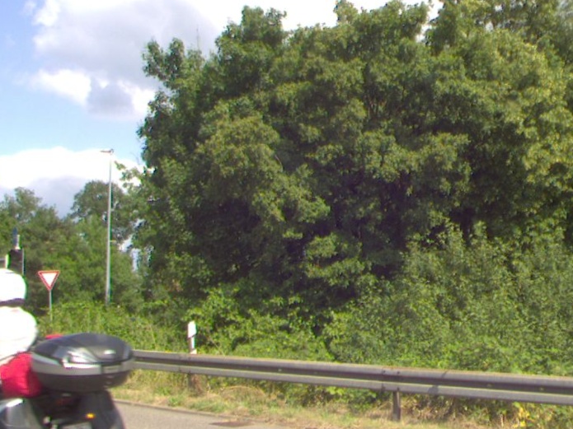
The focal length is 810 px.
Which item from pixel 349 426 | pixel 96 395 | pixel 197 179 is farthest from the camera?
pixel 197 179

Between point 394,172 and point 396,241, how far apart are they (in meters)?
5.86

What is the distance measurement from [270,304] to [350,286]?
2.30 m

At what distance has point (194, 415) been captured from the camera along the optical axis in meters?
11.5

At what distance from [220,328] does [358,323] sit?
5.07 meters

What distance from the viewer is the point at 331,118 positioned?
23.1m

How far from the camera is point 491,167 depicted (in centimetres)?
2424

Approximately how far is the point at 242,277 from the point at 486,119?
8.61 m

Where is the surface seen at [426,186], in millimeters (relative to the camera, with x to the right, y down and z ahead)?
(4122, -784, 23607)

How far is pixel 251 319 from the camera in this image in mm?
22236

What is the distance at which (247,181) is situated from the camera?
1030 inches

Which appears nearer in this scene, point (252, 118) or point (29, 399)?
point (29, 399)

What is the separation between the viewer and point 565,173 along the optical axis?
23.2m

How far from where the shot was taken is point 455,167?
22.7 meters

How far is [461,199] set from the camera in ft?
79.9

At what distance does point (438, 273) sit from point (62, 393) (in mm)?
13775

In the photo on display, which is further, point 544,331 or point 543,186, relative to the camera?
point 543,186

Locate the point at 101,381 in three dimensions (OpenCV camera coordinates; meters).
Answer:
(-1.09, 0.96, 4.86)

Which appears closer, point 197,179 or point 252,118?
point 252,118

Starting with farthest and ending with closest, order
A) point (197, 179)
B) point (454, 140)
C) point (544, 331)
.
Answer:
point (197, 179)
point (454, 140)
point (544, 331)

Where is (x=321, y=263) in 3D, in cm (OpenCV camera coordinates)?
(99, 133, 2266)

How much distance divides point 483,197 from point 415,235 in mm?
4593

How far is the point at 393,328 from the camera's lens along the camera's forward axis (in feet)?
60.5
